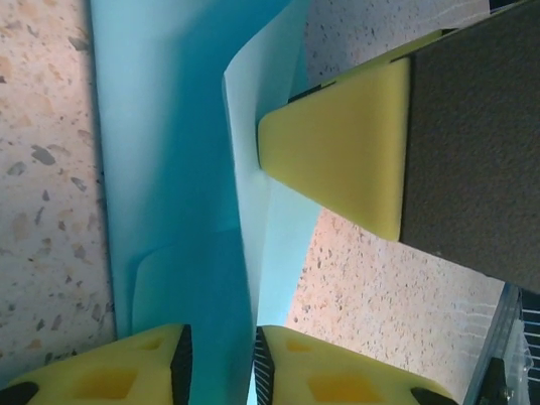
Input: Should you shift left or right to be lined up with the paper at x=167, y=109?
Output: Left.
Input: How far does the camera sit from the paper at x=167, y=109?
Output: Roughly 100mm.
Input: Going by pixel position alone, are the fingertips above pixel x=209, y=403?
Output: Yes.
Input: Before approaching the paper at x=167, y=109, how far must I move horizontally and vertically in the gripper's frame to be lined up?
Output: Left 15mm / up 48mm.
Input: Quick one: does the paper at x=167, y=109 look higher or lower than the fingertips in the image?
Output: Higher.
